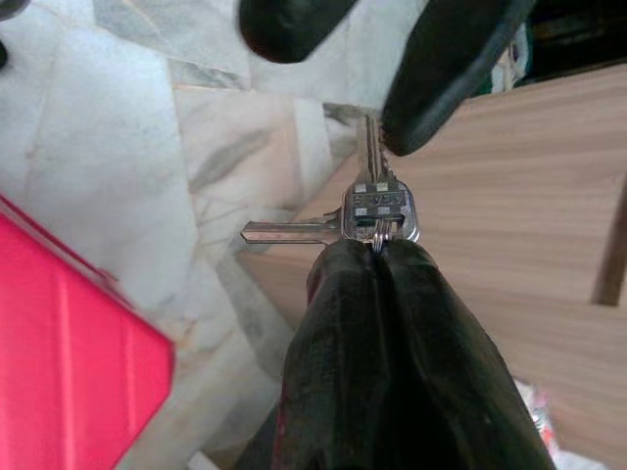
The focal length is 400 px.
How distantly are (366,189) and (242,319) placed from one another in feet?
2.915

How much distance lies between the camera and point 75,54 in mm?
672

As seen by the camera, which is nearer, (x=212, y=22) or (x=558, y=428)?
(x=558, y=428)

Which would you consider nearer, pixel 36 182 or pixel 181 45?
pixel 36 182

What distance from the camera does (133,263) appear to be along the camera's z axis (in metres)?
0.767

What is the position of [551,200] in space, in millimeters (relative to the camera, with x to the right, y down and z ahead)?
(338, -43, 553)

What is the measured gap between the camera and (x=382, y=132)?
0.120 meters

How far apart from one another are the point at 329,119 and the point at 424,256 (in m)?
1.063

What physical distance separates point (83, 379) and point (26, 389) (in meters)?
0.038

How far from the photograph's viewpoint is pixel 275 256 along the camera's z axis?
0.819m

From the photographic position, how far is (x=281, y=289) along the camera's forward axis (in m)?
0.876

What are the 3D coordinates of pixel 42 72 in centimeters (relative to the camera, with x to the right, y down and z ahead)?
(-44.5, -25.9, 64.0)

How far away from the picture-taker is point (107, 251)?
2.401 ft

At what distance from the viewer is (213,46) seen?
2.792 feet

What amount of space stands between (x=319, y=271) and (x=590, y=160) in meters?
0.648

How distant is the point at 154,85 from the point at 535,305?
753 mm

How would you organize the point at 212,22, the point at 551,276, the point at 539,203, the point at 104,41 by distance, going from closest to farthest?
the point at 551,276 < the point at 539,203 < the point at 104,41 < the point at 212,22

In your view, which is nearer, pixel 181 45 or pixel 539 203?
pixel 539 203

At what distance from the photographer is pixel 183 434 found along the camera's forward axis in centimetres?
85.5

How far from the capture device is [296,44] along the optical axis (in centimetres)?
8.6

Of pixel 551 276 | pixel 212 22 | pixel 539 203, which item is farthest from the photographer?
pixel 212 22

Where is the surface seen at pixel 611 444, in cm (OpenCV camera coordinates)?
(41.5, 29.7, 54.2)

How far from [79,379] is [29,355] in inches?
1.71
